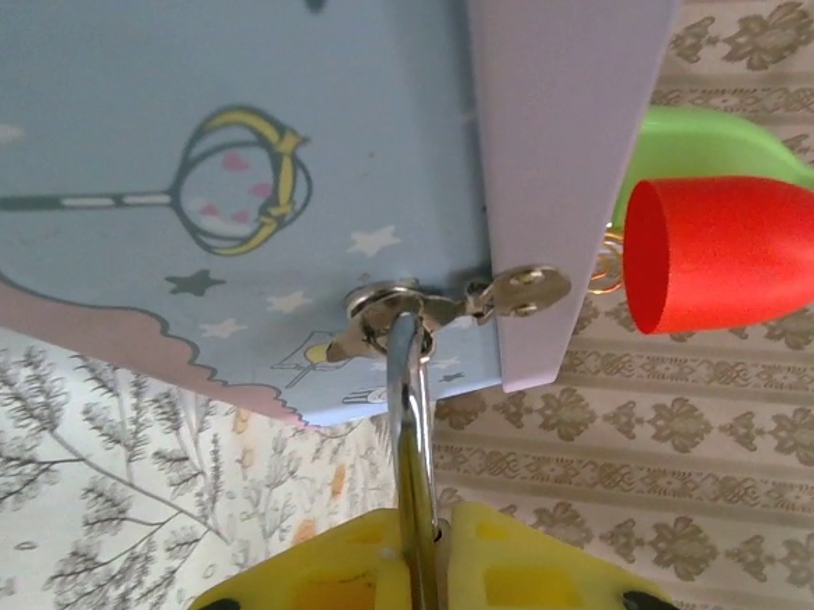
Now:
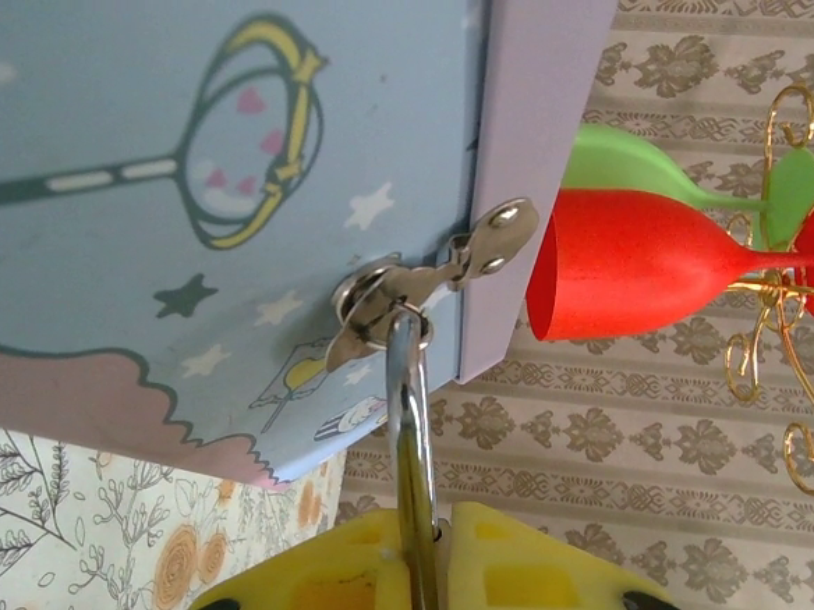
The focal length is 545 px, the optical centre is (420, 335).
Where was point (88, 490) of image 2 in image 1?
[235, 489]
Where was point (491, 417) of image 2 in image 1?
[571, 408]
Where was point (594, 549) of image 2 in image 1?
[684, 542]
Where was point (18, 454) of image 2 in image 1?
[186, 458]
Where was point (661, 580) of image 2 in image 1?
[759, 575]
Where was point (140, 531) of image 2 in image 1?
[273, 525]
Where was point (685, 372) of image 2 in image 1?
[777, 358]
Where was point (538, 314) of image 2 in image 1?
[641, 307]
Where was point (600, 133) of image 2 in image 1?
[697, 117]
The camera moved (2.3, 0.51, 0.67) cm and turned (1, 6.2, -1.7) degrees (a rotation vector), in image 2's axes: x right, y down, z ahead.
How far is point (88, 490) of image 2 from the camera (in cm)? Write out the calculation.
Same point in image 1: (235, 489)
Lens distortion: small
Without the rotation = (235, 489) rotated by (-1, -6.2, 1.7) degrees = (160, 500)
Parallax in x = 160 - 88 = 72 px
Pixels from centre = 160 - 420 = -260 px
Depth = (focal length * move right - pixels from centre * move ahead) / parallax = (545 * 2.3 - (-260) * 0.67) / 72 = (1253.5 - (-174.2)) / 72 = 1427.7 / 72 = 19.8 cm
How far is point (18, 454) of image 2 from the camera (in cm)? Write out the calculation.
Same point in image 1: (186, 458)
Lens distortion: small
Without the rotation = (186, 458) rotated by (-1, -6.2, 1.7) degrees = (107, 467)
Parallax in x = 107 - 18 = 89 px
Pixels from centre = 107 - 420 = -313 px
Depth = (focal length * move right - pixels from centre * move ahead) / parallax = (545 * 2.3 - (-313) * 0.67) / 89 = (1253.5 - (-209.71)) / 89 = 1463.21 / 89 = 16.4 cm
